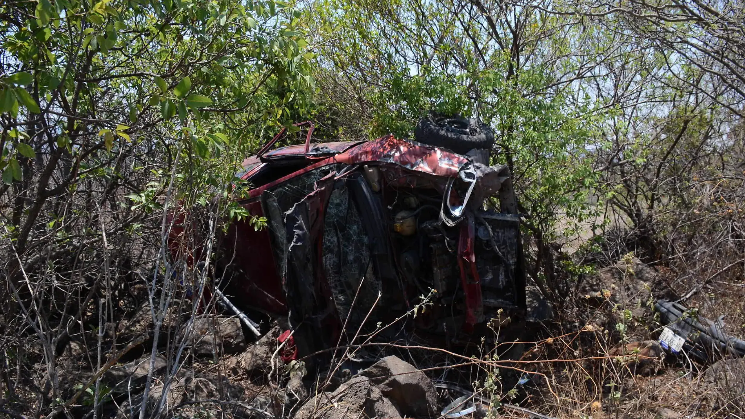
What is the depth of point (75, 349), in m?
4.754
